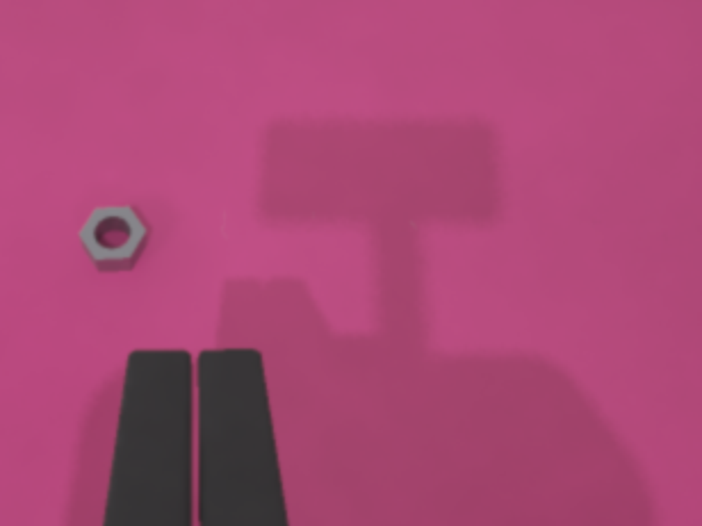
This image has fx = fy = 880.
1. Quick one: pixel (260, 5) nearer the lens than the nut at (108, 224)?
no
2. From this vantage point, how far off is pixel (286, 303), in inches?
11.5in
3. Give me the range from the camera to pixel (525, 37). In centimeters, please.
35.9cm
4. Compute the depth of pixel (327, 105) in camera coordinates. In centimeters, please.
33.1cm
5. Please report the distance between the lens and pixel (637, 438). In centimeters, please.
29.0cm
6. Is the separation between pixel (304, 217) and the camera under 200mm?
no
